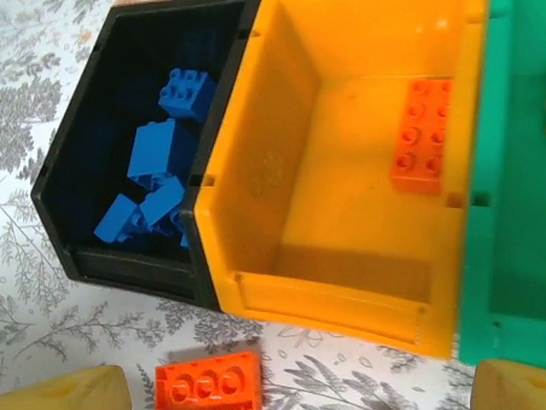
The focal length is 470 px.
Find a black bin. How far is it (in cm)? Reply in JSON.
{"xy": [68, 201], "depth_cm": 29.1}
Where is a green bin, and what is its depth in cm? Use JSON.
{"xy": [533, 339], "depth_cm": 18.4}
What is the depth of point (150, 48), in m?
0.34
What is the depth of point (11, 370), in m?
0.34
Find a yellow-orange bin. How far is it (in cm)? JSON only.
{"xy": [334, 296], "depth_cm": 22.1}
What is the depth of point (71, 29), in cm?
47.2
